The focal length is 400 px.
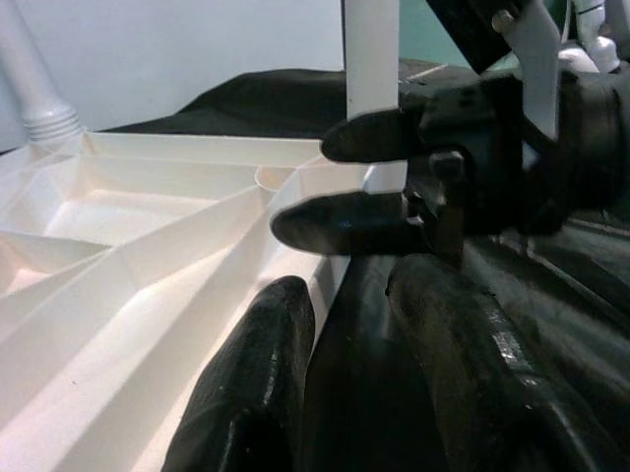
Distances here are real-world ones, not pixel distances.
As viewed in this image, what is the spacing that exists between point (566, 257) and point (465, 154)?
143 mm

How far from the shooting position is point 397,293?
98 mm

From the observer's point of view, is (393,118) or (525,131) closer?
(525,131)

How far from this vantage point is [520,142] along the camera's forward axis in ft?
0.459

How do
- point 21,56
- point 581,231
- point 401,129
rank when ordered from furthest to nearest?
1. point 21,56
2. point 581,231
3. point 401,129

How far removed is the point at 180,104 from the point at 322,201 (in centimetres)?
50.8

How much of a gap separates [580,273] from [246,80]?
0.497 m

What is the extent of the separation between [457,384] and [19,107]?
573 millimetres

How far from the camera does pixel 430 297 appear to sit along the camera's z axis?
3.15 inches

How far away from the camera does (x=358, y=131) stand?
0.712 feet

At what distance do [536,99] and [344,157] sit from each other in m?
0.112

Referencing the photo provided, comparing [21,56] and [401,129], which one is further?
[21,56]

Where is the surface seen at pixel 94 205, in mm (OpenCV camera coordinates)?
(-185, -25, 328)

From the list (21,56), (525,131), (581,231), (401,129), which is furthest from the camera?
(21,56)

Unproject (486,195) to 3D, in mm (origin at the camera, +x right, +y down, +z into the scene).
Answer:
(65, -15, 156)

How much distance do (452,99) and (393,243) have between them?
0.199 ft

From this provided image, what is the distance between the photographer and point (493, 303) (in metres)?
0.071

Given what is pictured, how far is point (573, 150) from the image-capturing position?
0.137m

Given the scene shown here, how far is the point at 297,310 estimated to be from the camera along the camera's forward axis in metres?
0.080

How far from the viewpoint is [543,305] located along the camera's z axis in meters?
0.217

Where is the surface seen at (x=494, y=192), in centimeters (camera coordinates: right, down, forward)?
(6.7, -1.6, 15.4)

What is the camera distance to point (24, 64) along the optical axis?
0.453 m
